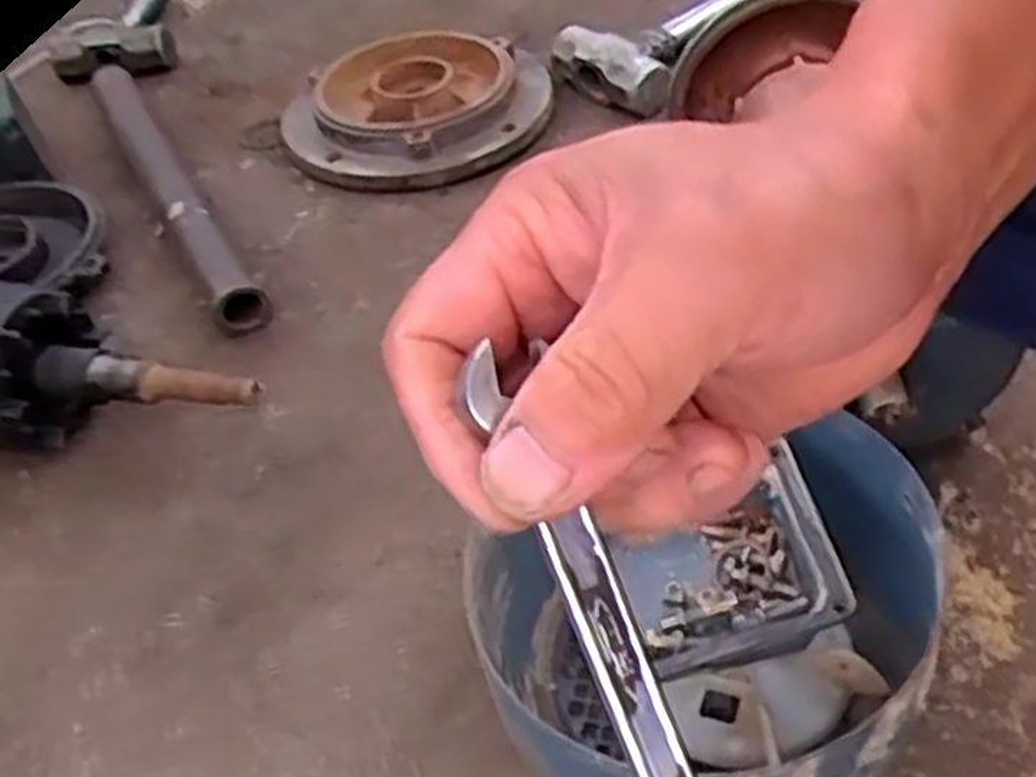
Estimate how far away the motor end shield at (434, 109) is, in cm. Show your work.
Endpoints: (280, 134), (553, 89)
Physical size ≈ 24.8 cm
Apparent size = √((553 − 280)² + (134 − 89)²) = 277 px
Focal length ≈ 1060 px
Depth = focal length × physical size ÷ apparent size = 1060 × 24.8 ÷ 277 = 94.9 cm
